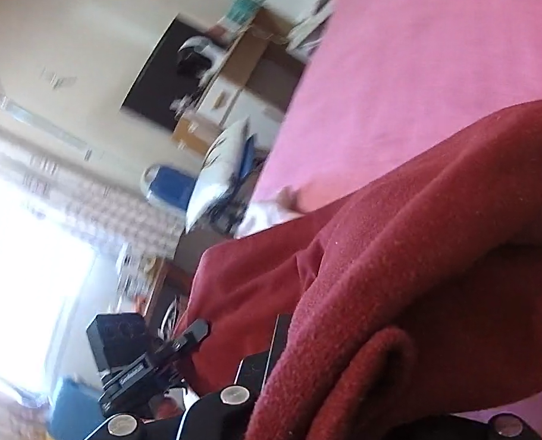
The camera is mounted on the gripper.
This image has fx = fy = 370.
(1) I'm trying to figure out if the surface at (220, 59) or the surface at (517, 76) is closer to the camera. Which? Tell me briefly.
Solution: The surface at (517, 76), it seems.
(2) I'm trying to figure out if the surface at (137, 103) or the surface at (507, 374) is closer to the camera. Which? Tell me briefly.
Solution: The surface at (507, 374), it seems.
(3) I'd like the distance from the camera to the surface at (69, 332). No need to be exact. Tell me briefly.
Solution: 1.9 metres.
(4) For this image, determine the depth of the surface at (163, 37). No need to be exact. Tell me briefly.
Solution: Looks like 2.2 metres.
(5) Find the depth of the surface at (194, 42). No need to be exact. Tell me briefly.
Solution: About 2.0 metres.
(6) How far is the surface at (194, 42) to the surface at (137, 103)? No need to be exact. Answer in a sentence.
Solution: They're about 0.5 metres apart.
(7) Let me check the distance from the surface at (220, 59) to the surface at (69, 332). No need to be exact. Answer in a sentence.
Solution: That's roughly 1.9 metres.
